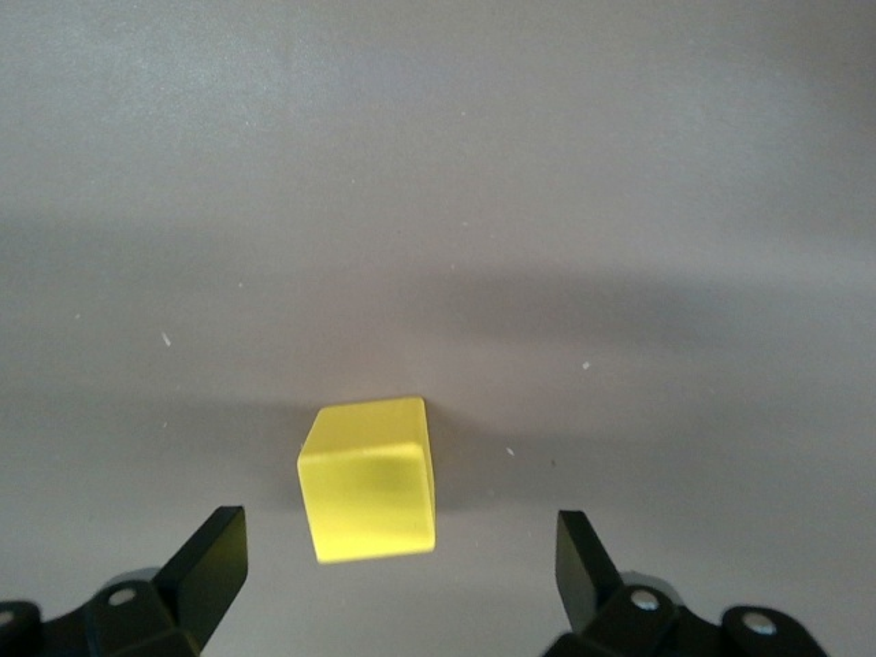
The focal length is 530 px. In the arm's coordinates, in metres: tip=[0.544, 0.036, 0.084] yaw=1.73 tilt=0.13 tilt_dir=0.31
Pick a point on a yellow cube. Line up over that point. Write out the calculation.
Yellow cube: at (366, 478)
Going straight down, the gripper lands at: (410, 458)
Error right in the image ≈ -0.017 m
Error up in the image ≈ -0.007 m
Image right, in the arm's axes = (cos(yaw), sin(yaw)) = (cos(1.73), sin(1.73)) = (-0.159, 0.987)
Image up, in the arm's axes = (-sin(yaw), cos(yaw)) = (-0.987, -0.159)
Move = error right × image right + error up × image up = -0.017 × (-0.159, 0.987) + (-0.007) × (-0.987, -0.159) = (0.010, -0.016) m
Goal = tip + move = (0.544, 0.036) + (0.010, -0.016) = (0.554, 0.020) m
Distance to move = √(0.010² + (-0.016)²) = 0.019 m
Lined up already (within 0.02 m)? 0.019 < 0.02, so yes
